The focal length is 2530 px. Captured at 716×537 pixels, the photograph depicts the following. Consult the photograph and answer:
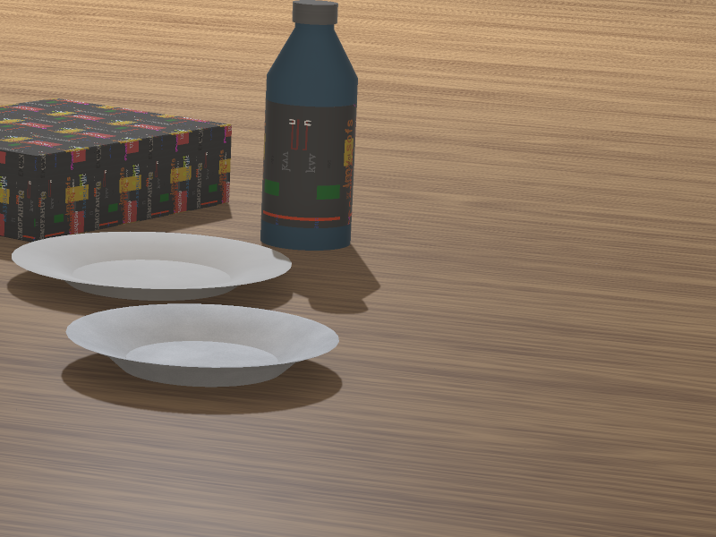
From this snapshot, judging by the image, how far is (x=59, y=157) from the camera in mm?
1659

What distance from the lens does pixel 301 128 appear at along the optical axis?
1.653m

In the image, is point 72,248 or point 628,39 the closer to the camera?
point 72,248

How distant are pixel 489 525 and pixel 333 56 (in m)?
0.617

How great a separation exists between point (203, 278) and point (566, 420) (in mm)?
345

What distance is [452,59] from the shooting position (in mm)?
2723

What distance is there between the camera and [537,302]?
1546 millimetres

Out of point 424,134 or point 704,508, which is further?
point 424,134

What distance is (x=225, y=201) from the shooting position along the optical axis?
1.821 metres

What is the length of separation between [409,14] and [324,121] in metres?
1.518

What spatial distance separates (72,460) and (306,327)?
0.247 m

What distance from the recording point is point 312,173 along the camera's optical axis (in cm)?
165.9

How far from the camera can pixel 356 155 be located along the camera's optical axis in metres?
2.063

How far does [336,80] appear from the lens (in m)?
1.652

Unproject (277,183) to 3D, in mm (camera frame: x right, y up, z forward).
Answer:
(-53, 56, 1668)

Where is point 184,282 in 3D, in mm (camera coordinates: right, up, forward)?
(-105, -8, 1536)

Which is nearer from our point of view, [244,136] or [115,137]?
[115,137]
